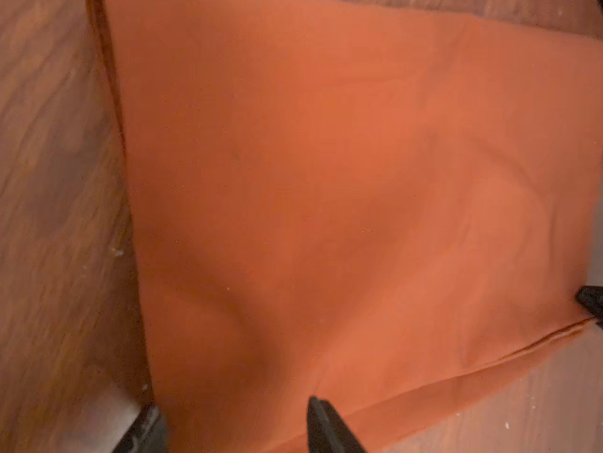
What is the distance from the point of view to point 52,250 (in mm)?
85

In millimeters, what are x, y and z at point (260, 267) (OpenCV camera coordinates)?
(-16, 15, 121)

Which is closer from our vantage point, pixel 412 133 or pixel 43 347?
pixel 43 347

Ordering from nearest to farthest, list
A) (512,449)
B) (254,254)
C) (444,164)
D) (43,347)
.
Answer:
(43,347), (254,254), (444,164), (512,449)

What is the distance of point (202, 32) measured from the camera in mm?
108

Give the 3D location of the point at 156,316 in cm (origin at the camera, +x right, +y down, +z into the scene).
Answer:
(-5.0, 2.9, 10.1)

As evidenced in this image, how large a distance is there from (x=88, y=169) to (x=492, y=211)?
21.9 centimetres

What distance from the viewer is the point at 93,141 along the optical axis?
0.091 metres

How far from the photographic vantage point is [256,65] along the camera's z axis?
0.121 m

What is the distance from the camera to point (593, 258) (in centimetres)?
37.3

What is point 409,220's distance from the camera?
166 mm

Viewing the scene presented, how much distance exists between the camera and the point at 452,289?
7.72 inches

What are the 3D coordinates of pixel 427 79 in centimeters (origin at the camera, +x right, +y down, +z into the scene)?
(6.3, -7.1, 18.2)

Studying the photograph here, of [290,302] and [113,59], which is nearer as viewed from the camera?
[113,59]

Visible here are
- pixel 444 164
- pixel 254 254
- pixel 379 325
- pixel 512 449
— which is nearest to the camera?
pixel 254 254

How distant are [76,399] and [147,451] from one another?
4.1cm

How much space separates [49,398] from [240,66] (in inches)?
4.87

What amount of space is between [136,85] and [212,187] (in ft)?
0.130

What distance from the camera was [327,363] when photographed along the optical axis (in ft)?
0.457

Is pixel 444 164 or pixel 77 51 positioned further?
pixel 444 164

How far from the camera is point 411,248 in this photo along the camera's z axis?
6.61 inches

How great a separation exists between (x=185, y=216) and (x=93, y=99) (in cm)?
4.6

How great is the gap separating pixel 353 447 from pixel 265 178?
0.084 m
